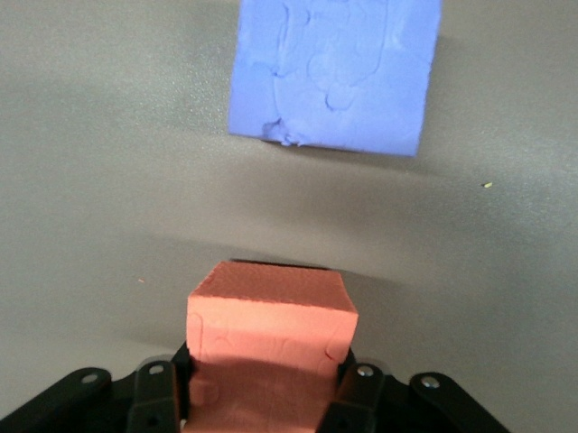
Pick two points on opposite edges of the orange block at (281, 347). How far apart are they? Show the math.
Actual size ≈ 5.6 cm
Endpoints: (188, 346), (348, 349)
Size in pixels = sqrt((348 - 188)^2 + (349 - 346)^2) = 160 px
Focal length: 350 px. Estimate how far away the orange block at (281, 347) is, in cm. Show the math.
Depth = focal length * actual size / size in pixels = 350 * 5.6 / 160 = 12.2 cm
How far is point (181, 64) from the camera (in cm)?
16.5
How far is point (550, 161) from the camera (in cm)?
16.2
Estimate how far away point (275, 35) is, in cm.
10.6
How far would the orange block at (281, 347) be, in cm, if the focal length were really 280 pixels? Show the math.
Depth = focal length * actual size / size in pixels = 280 * 5.6 / 160 = 9.8 cm
